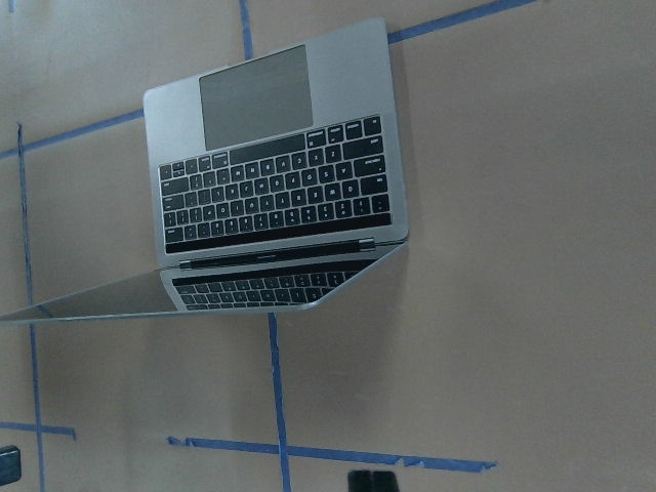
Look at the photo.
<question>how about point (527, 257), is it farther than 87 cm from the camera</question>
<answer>No.</answer>
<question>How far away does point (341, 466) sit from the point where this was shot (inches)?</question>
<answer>The depth is 18.4 in.</answer>
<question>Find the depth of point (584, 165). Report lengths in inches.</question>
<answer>15.0 in.</answer>
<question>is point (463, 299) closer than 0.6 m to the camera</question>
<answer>Yes.</answer>
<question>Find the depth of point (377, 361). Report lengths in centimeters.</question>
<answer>It's 45.3 cm away.</answer>
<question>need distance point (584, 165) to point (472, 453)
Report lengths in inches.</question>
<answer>It's about 10.3 in.</answer>
